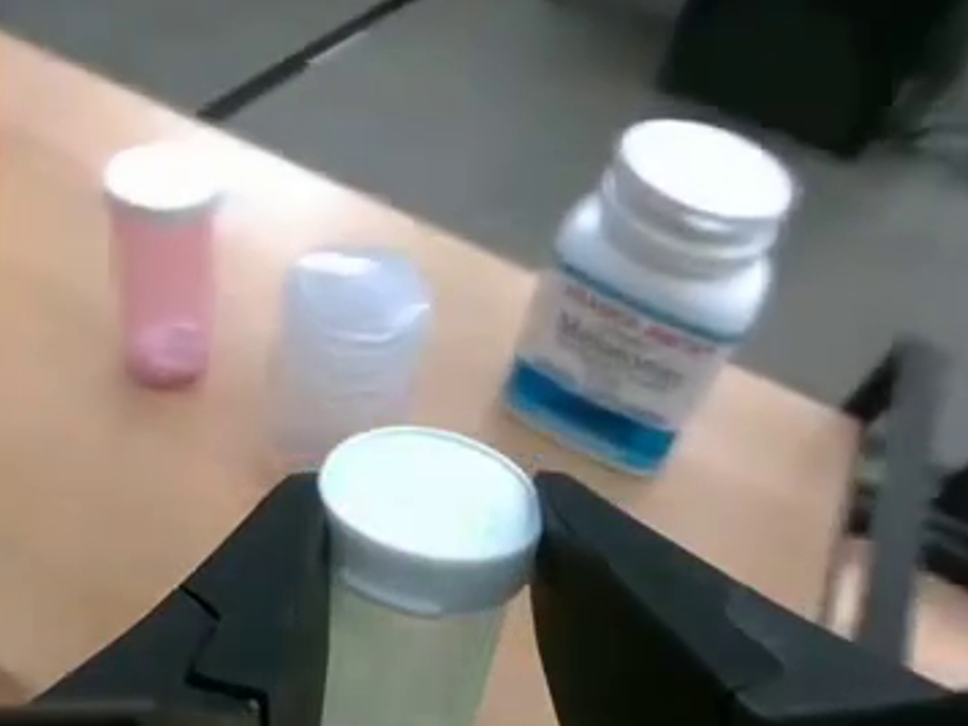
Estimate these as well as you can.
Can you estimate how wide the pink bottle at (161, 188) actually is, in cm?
2.3
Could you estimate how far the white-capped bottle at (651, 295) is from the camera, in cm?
20.3
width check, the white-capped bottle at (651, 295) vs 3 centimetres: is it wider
Yes.
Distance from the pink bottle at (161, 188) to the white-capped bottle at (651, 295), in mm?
114
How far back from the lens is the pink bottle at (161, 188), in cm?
20.2
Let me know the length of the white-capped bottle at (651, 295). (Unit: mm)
87
